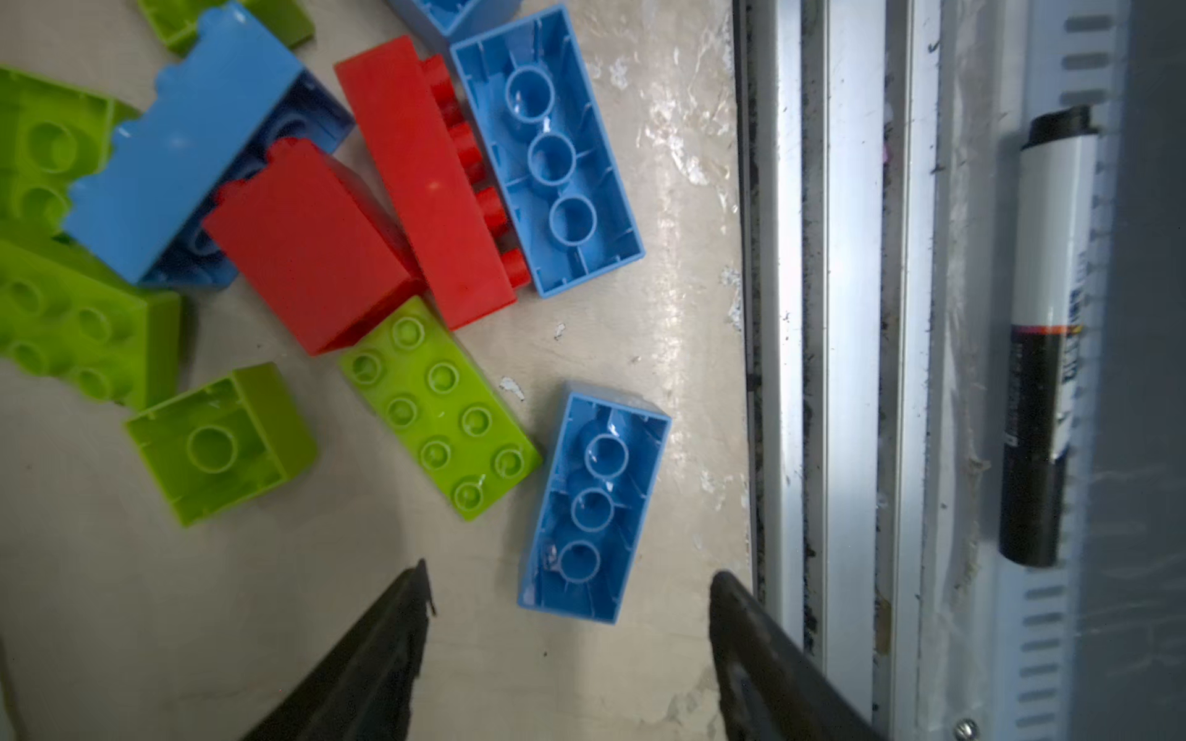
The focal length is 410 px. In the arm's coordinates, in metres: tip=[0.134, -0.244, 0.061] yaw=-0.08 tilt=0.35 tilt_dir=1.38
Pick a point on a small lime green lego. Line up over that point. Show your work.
Small lime green lego: pixel (88, 330)
Where the gripper would land: (562, 524)
Offset right in the image ≈ -0.119 m
Offset up in the image ≈ 0.056 m
Image right, in the arm's axes = (cos(yaw), sin(yaw)) = (cos(-0.08), sin(-0.08)) = (0.997, -0.080)
Image up, in the arm's axes = (-sin(yaw), cos(yaw)) = (0.080, 0.997)
Move = offset right * image right + offset up * image up = -0.119 * (0.997, -0.080) + 0.056 * (0.080, 0.997) = (-0.114, 0.065) m
New position = tip + move = (0.134, -0.244) + (-0.114, 0.065) = (0.020, -0.179) m
Length of the move = sqrt((-0.114)^2 + 0.065^2) = 0.131 m
Lined up before moving (within 0.02 m)? 0.131 >= 0.02, so no
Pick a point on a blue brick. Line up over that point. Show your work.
Blue brick: pixel (607, 451)
Where the gripper would land: (562, 524)
Offset right in the image ≈ 0.015 m
Offset up in the image ≈ 0.019 m
Image right, in the arm's axes = (cos(yaw), sin(yaw)) = (cos(-0.08), sin(-0.08)) = (0.997, -0.080)
Image up, in the arm's axes = (-sin(yaw), cos(yaw)) = (0.080, 0.997)
Move = offset right * image right + offset up * image up = 0.015 * (0.997, -0.080) + 0.019 * (0.080, 0.997) = (0.016, 0.018) m
New position = tip + move = (0.134, -0.244) + (0.016, 0.018) = (0.150, -0.226) m
Length of the move = sqrt(0.016^2 + 0.018^2) = 0.024 m
Lined up before moving (within 0.02 m)? 0.024 >= 0.02, so no
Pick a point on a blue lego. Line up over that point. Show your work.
Blue lego: pixel (241, 96)
Where the gripper would land: (562, 524)
Offset right in the image ≈ -0.073 m
Offset up in the image ≈ 0.106 m
Image right, in the arm's axes = (cos(yaw), sin(yaw)) = (cos(-0.08), sin(-0.08)) = (0.997, -0.080)
Image up, in the arm's axes = (-sin(yaw), cos(yaw)) = (0.080, 0.997)
Move = offset right * image right + offset up * image up = -0.073 * (0.997, -0.080) + 0.106 * (0.080, 0.997) = (-0.064, 0.112) m
New position = tip + move = (0.134, -0.244) + (-0.064, 0.112) = (0.070, -0.132) m
Length of the move = sqrt((-0.064)^2 + 0.112^2) = 0.129 m
Lined up before moving (within 0.02 m)? 0.129 >= 0.02, so no
